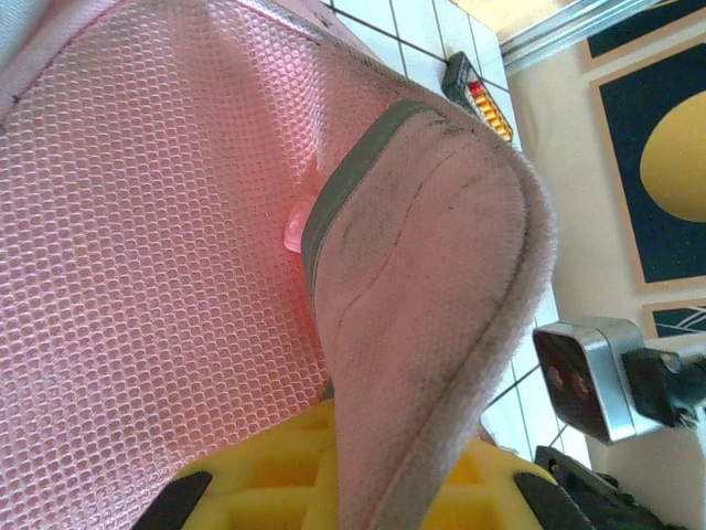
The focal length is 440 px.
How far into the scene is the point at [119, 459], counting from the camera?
5.7 inches
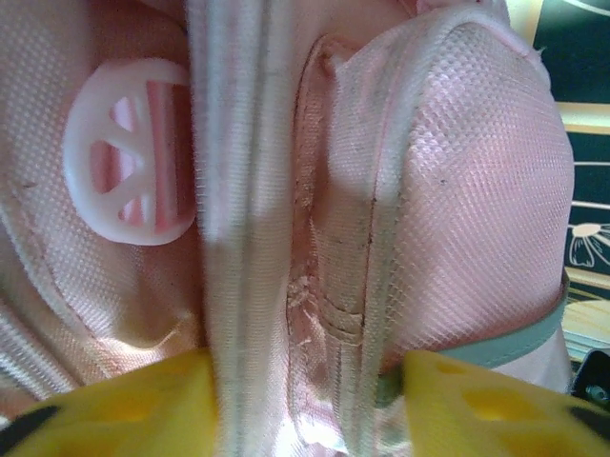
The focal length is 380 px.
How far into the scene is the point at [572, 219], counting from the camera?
23.3 inches
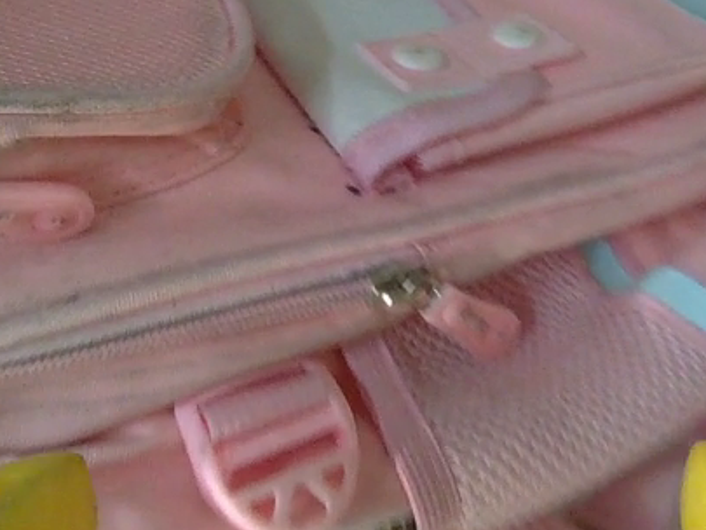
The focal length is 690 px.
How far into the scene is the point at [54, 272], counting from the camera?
5.4 inches
